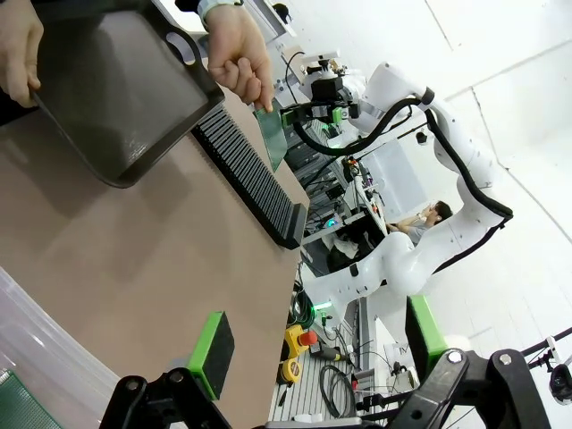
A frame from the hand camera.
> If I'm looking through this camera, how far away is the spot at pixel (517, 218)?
It's roughly 3129 millimeters from the lens.
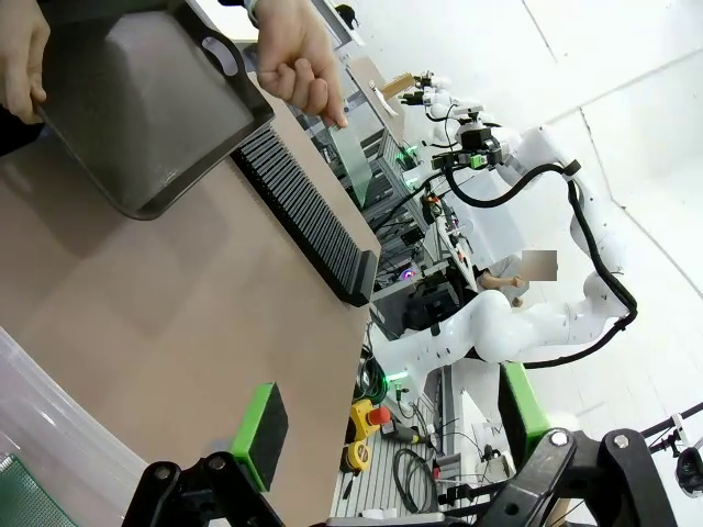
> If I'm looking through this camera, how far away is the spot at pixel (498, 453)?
It's roughly 1191 millimeters from the lens.
